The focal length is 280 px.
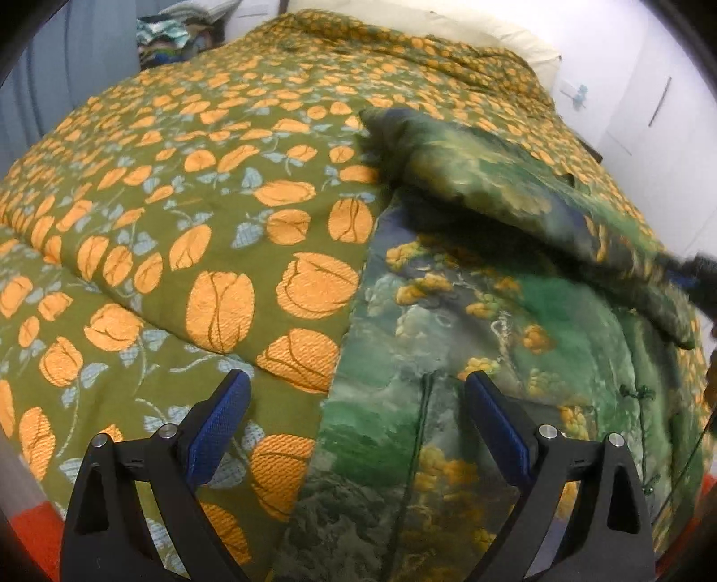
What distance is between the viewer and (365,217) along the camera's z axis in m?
0.197

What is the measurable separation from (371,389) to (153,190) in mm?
240

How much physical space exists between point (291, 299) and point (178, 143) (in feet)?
0.842

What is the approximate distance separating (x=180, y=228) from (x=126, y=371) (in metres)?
0.105

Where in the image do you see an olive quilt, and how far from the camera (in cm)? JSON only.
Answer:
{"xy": [201, 215], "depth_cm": 17.3}

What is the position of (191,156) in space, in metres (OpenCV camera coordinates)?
(-0.167, -0.143, 0.218)

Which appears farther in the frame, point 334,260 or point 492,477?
point 334,260

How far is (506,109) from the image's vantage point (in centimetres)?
63.9

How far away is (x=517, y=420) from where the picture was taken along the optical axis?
73 millimetres

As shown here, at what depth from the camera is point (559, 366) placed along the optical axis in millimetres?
143

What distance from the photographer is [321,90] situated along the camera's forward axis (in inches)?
14.61

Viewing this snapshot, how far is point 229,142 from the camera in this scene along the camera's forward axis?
0.778 feet

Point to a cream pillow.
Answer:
(501, 32)

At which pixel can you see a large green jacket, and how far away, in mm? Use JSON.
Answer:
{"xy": [471, 340], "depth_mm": 141}

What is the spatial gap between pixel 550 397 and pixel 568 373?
3.3 centimetres

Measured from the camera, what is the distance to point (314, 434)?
0.117 m

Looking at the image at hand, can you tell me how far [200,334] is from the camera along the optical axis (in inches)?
5.42

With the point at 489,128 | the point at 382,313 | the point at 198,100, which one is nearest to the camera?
the point at 382,313

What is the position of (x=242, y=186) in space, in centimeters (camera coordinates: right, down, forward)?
(-9.1, -8.9, 19.6)
